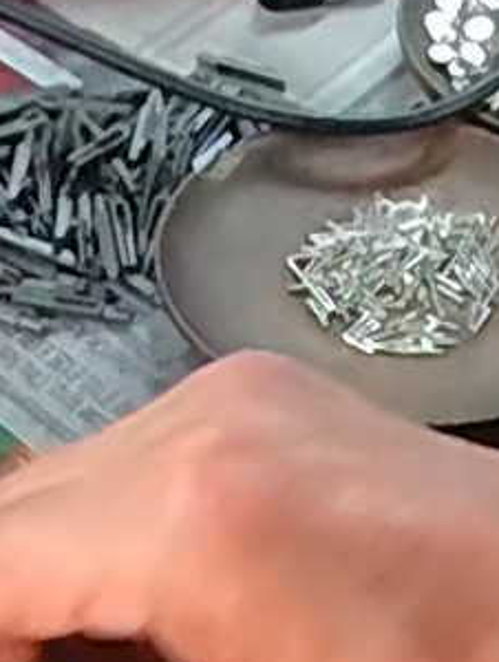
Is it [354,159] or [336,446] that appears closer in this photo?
[336,446]

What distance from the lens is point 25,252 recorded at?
331 millimetres

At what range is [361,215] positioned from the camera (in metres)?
0.330

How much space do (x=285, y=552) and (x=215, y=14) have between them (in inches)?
11.49

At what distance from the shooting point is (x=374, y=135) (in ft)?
1.141

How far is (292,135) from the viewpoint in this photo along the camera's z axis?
1.120ft

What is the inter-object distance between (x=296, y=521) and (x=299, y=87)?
0.814 ft

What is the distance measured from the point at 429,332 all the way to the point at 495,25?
12.6cm

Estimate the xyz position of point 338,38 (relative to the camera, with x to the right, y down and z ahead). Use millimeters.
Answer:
(28, -91, 404)

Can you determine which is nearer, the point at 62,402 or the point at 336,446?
the point at 336,446

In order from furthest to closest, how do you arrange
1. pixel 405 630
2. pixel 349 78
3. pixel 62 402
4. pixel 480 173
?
pixel 349 78
pixel 480 173
pixel 62 402
pixel 405 630

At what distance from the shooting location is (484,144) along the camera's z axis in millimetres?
345

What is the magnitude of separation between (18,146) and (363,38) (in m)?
0.117

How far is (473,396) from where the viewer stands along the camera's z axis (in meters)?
0.276

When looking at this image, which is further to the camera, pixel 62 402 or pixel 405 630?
pixel 62 402

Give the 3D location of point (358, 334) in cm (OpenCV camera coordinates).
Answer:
(2.6, 0.1, 29.9)

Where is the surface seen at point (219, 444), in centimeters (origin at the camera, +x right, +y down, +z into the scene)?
(-0.4, 1.5, 16.2)

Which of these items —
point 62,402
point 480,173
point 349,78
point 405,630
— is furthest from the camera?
point 349,78

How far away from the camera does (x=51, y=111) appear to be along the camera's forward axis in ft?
1.235

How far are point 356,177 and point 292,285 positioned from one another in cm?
4.6

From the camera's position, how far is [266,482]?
0.160 metres

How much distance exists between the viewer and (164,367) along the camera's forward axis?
306mm

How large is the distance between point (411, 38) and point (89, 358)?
0.146 m
